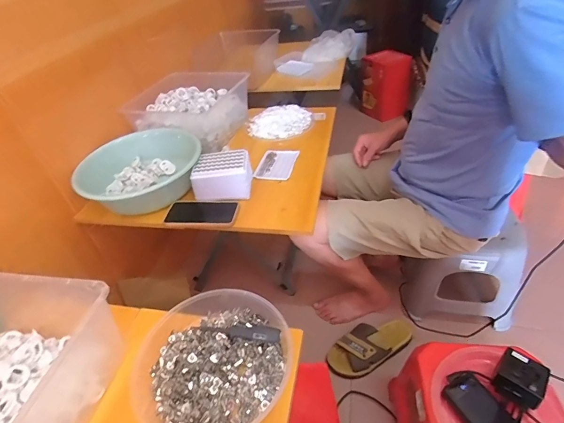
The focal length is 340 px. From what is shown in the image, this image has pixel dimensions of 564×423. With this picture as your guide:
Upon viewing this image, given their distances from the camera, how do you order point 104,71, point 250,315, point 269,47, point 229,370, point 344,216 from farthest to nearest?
1. point 269,47
2. point 104,71
3. point 344,216
4. point 250,315
5. point 229,370

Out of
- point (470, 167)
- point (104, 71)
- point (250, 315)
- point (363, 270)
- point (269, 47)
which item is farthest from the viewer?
point (269, 47)

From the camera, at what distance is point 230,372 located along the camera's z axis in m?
0.495

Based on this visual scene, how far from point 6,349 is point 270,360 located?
17.08 inches

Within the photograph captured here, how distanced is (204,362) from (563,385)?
0.641m

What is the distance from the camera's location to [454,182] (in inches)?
29.28

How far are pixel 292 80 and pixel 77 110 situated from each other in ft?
2.491

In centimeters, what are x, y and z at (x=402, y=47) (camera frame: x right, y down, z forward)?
(78.6, -107.2, 223.8)

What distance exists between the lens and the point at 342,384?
0.958 metres

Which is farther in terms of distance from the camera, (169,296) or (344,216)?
(169,296)

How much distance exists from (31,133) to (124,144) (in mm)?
387

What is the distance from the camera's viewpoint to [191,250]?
3.789ft

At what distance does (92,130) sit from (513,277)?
1.311m

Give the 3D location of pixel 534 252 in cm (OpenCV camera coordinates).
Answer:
(114.4, 18.4, 155.1)

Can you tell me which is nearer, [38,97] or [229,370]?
[229,370]

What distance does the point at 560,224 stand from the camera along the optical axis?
1.445 meters

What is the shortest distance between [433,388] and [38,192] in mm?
954

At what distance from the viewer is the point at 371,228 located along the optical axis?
810mm

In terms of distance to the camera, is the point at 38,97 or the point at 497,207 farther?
the point at 38,97

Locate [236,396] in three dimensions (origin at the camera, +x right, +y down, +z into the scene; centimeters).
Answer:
(-6.3, 25.7, 47.5)

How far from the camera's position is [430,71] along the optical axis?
2.255ft

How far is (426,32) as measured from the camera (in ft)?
5.981

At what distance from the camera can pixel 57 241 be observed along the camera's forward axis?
83.1 cm
